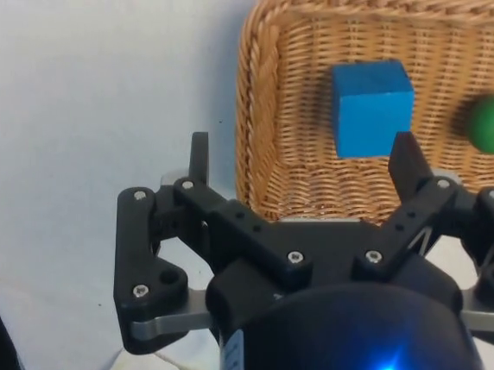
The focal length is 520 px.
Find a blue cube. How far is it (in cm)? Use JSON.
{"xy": [373, 107], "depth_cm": 35.4}
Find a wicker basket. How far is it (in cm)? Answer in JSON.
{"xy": [254, 103], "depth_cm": 35.4}
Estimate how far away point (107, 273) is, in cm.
56.9
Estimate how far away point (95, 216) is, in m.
0.513
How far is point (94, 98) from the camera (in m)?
0.426
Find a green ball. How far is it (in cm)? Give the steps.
Pixel: (490, 122)
Edges: (489, 96), (489, 153)
Apparent size = 153 - 96 = 57 px
Real size ≈ 4.2 cm
Distance = focal length × real size / apparent size = 520 × 4.2 / 57 = 38.3 cm
